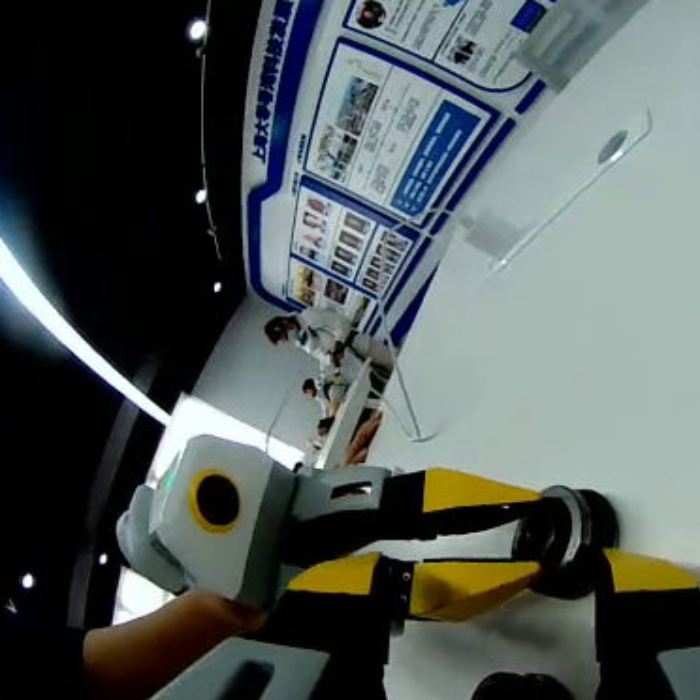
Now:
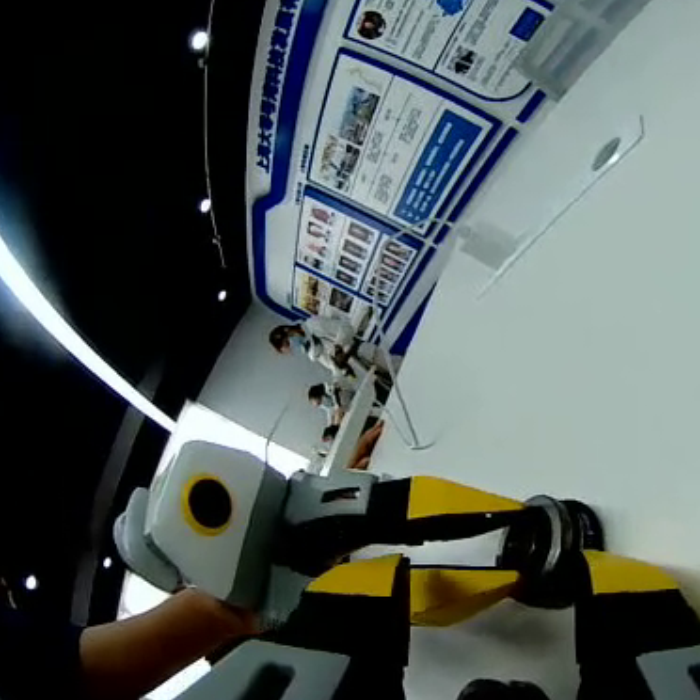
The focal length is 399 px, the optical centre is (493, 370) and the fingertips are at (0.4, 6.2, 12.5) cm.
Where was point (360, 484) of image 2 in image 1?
[371, 478]
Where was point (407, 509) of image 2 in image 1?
[422, 502]
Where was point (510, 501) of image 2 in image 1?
[527, 492]
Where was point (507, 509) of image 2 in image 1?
[524, 500]
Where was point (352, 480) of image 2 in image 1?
[363, 475]
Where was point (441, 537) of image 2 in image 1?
[455, 530]
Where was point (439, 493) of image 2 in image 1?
[455, 486]
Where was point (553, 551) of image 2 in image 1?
[573, 541]
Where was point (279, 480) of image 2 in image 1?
[286, 475]
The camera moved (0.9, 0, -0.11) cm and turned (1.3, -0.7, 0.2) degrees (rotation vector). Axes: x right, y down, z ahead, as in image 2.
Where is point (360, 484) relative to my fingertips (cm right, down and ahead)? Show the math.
Match in image 1: (371, 478)
Lens distortion: too large to triangulate
Depth by eye ≈ 16.9 cm
Right of the camera ≈ -6.0 cm
Down from the camera ≈ 5.2 cm
From the fingertips = (right, down, depth) − fingertips = (-6.0, 5.2, 16.9) − (0.4, 6.2, 12.5) = (-6.4, -1.0, 4.4) cm
Is that point where the fingertips would close? no
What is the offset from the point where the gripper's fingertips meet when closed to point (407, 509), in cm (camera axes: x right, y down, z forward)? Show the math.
Match in image 1: (422, 502)
Lens distortion: too large to triangulate
Depth by eye ≈ 15.2 cm
Right of the camera ≈ -3.5 cm
Down from the camera ≈ 5.6 cm
From the fingertips = (right, down, depth) − fingertips = (-3.5, 5.6, 15.2) − (0.4, 6.2, 12.5) = (-3.9, -0.6, 2.7) cm
Is that point where the fingertips would close? no
